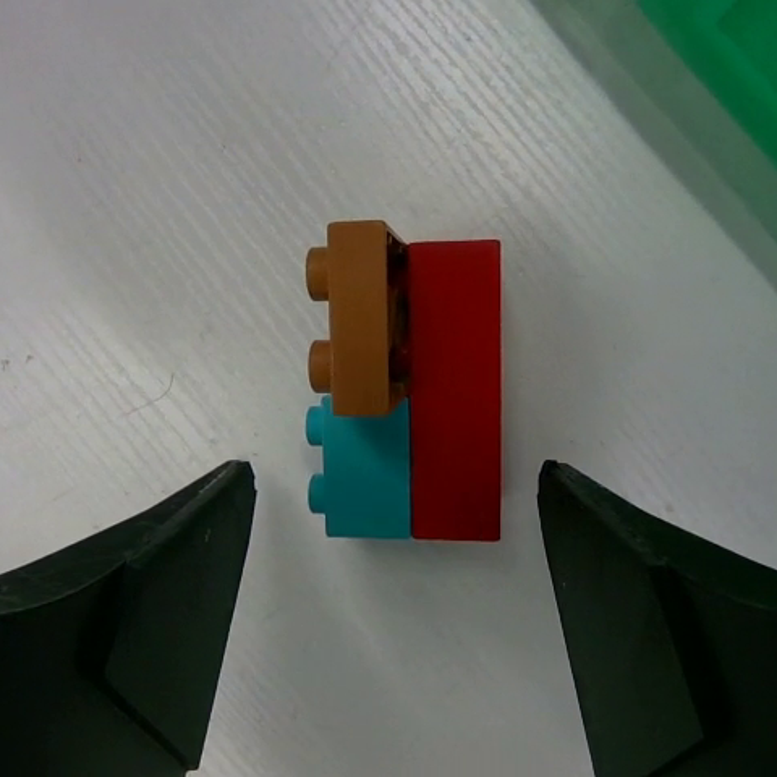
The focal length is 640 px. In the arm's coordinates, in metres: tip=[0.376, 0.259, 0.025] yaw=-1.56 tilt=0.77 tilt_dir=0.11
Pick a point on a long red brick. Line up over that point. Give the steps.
Long red brick: at (458, 390)
Spot straight below the gripper: (392, 475)
Error right in the image ~ 0.015 m
Error up in the image ~ 0.021 m
Image right, in the arm's axes = (cos(yaw), sin(yaw)) = (cos(-1.56), sin(-1.56)) = (0.011, -1.000)
Image up, in the arm's axes = (-sin(yaw), cos(yaw)) = (1.000, 0.011)
Move = error right * image right + error up * image up = 0.015 * (0.011, -1.000) + 0.021 * (1.000, 0.011) = (0.021, -0.015) m
Goal = tip + move = (0.376, 0.259) + (0.021, -0.015) = (0.397, 0.244) m
Length of the move = sqrt(0.021**2 + (-0.015)**2) = 0.026 m
Lined up before moving (within 0.02 m)? 0.026 >= 0.02, so no
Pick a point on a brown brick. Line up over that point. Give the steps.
Brown brick: at (361, 332)
Spot straight below the gripper: (392, 475)
Error right in the image ~ -0.001 m
Error up in the image ~ 0.033 m
Image right, in the arm's axes = (cos(yaw), sin(yaw)) = (cos(-1.56), sin(-1.56)) = (0.011, -1.000)
Image up, in the arm's axes = (-sin(yaw), cos(yaw)) = (1.000, 0.011)
Move = error right * image right + error up * image up = -0.001 * (0.011, -1.000) + 0.033 * (1.000, 0.011) = (0.033, 0.001) m
Goal = tip + move = (0.376, 0.259) + (0.033, 0.001) = (0.409, 0.260) m
Length of the move = sqrt(0.033**2 + 0.001**2) = 0.033 m
Lined up before moving (within 0.02 m)? 0.033 >= 0.02, so no
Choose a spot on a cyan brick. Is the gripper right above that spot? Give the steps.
Cyan brick: at (363, 476)
Spot straight below the gripper: (392, 475)
Error right in the image ~ -0.005 m
Error up in the image ~ 0.002 m
Image right, in the arm's axes = (cos(yaw), sin(yaw)) = (cos(-1.56), sin(-1.56)) = (0.011, -1.000)
Image up, in the arm's axes = (-sin(yaw), cos(yaw)) = (1.000, 0.011)
Move = error right * image right + error up * image up = -0.005 * (0.011, -1.000) + 0.002 * (1.000, 0.011) = (0.002, 0.005) m
Goal = tip + move = (0.376, 0.259) + (0.002, 0.005) = (0.378, 0.264) m
Length of the move = sqrt(0.002**2 + 0.005**2) = 0.005 m
Lined up (within 0.02 m)? 0.005 < 0.02, so yes
